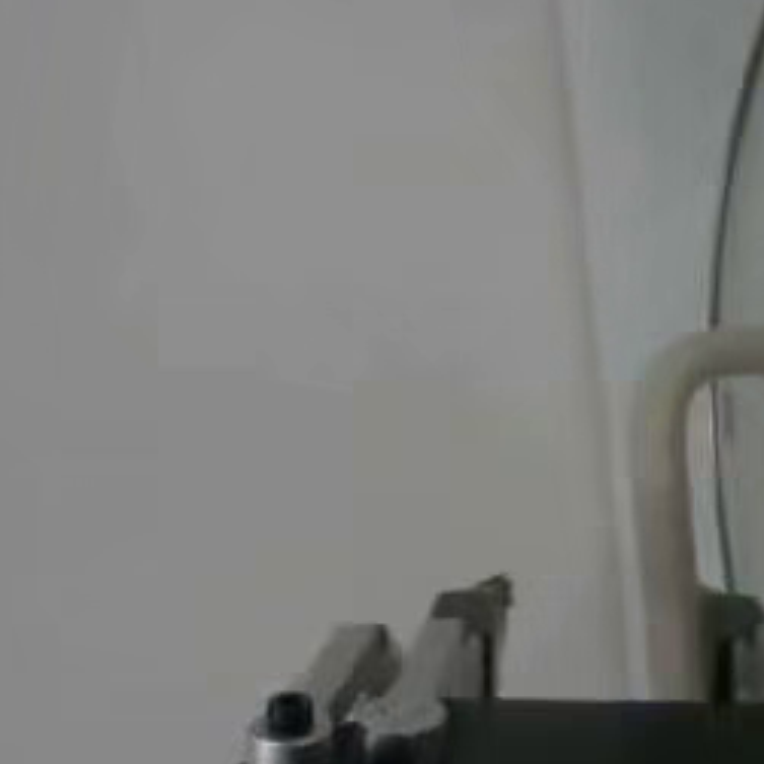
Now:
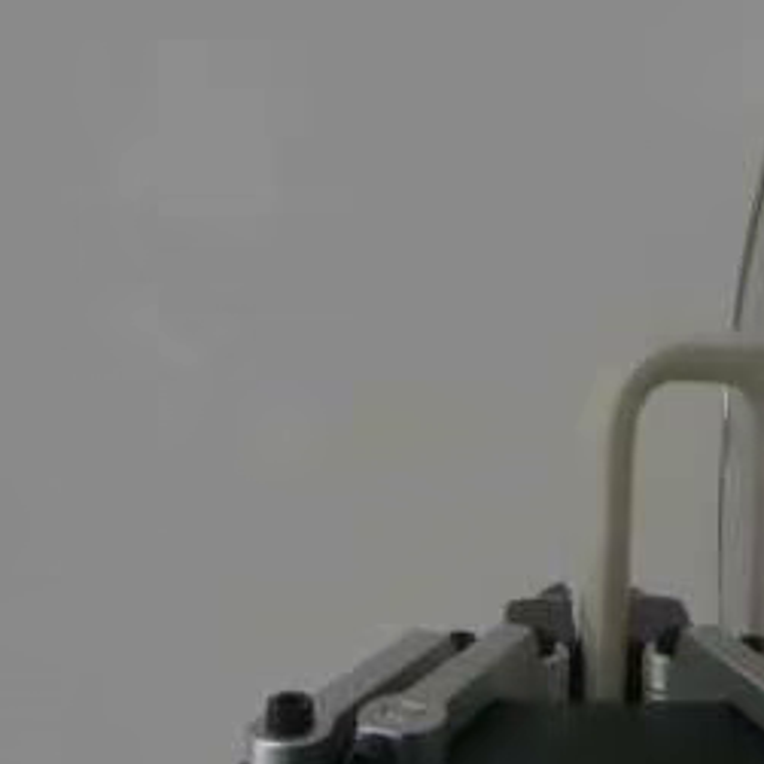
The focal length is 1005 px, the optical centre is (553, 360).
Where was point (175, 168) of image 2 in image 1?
out of view
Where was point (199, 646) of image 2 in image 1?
out of view
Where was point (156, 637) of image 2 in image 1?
out of view
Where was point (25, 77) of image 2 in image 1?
out of view
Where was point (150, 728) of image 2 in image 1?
out of view
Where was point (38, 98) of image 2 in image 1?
out of view
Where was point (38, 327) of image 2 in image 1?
out of view
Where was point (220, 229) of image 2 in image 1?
out of view
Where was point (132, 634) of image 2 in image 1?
out of view
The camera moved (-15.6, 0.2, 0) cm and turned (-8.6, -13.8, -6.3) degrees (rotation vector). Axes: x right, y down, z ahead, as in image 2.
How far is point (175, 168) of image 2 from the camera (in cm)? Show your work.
In image 1: out of view, so can't triangulate
Estimated depth ≈ 50.5 cm
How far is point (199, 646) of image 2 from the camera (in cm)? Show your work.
In image 1: out of view, so can't triangulate
Estimated depth ≈ 51.4 cm
